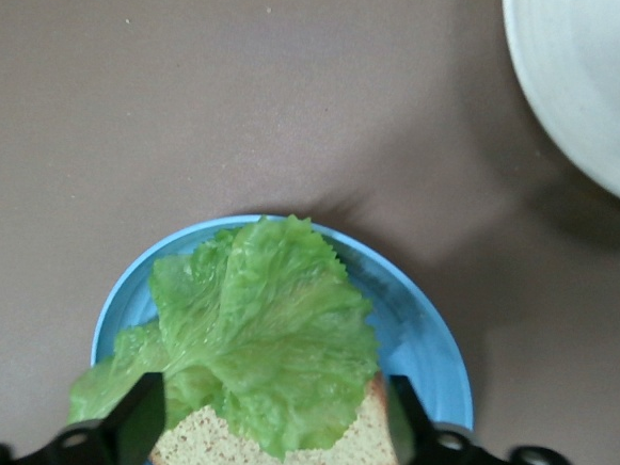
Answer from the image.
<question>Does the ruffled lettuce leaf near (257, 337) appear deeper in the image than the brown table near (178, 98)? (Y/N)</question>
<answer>N</answer>
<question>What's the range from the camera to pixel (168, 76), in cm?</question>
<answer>21.3 centimetres</answer>
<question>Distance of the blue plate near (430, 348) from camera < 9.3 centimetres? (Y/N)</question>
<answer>N</answer>
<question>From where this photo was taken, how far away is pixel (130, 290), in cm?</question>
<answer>21.4 centimetres</answer>
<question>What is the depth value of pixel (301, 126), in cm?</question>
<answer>20.4 centimetres</answer>
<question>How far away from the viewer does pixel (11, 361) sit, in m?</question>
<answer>0.273 metres</answer>
